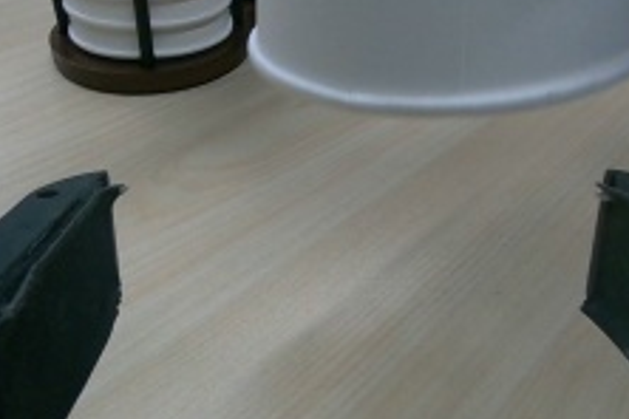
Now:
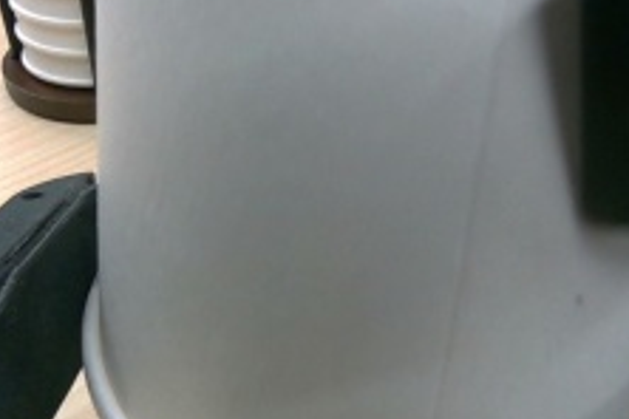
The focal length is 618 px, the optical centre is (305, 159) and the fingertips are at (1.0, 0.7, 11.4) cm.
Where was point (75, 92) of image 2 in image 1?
[124, 63]
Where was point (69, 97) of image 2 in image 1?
[118, 69]
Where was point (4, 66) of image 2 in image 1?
[51, 40]
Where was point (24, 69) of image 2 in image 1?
[71, 43]
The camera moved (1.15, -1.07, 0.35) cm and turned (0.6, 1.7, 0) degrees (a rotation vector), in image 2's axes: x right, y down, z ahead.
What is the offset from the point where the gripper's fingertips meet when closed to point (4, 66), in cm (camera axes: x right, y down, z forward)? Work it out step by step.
Same point in image 1: (51, 40)
Lens distortion: small
Corrected for the turn = (51, 40) rotated by (-0.6, -1.7, 0) degrees = (30, 45)
Parallax in x = 30 - 4 = 26 px
Pixels from centre = 30 - 305 = -275 px
Depth = (focal length * move right - pixels from centre * move ahead) / parallax = (618 * 1.15 - (-275) * 0.35) / 26 = (710.7 - (-96.25)) / 26 = 806.95 / 26 = 31.0 cm
Right of the camera = (x - centre x) * depth / focal length = (4 - 305) * 31.0 / 618 = -15.1 cm
Down from the camera = (y - centre y) * depth / focal length = (66 - 159) * 31.0 / 618 = -4.7 cm
From the fingertips = (right, down, depth) - fingertips = (-15.1, -4.7, 31.0) - (1.0, 0.7, 11.4) = (-16.1, -5.4, 19.6) cm
If I closed now, would that point be between the fingertips? no
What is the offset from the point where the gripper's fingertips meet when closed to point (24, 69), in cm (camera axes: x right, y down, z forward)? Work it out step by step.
Same point in image 1: (71, 43)
Lens distortion: small
Corrected for the turn = (71, 43) rotated by (-0.6, -1.7, 0) degrees = (50, 48)
Parallax in x = 50 - 24 = 26 px
Pixels from centre = 50 - 305 = -255 px
Depth = (focal length * move right - pixels from centre * move ahead) / parallax = (618 * 1.15 - (-255) * 0.35) / 26 = (710.7 - (-89.25)) / 26 = 799.95 / 26 = 30.8 cm
Right of the camera = (x - centre x) * depth / focal length = (24 - 305) * 30.8 / 618 = -14.0 cm
Down from the camera = (y - centre y) * depth / focal length = (69 - 159) * 30.8 / 618 = -4.5 cm
From the fingertips = (right, down, depth) - fingertips = (-14.0, -4.5, 30.8) - (1.0, 0.7, 11.4) = (-15.0, -5.2, 19.4) cm
If I closed now, would that point be between the fingertips? no
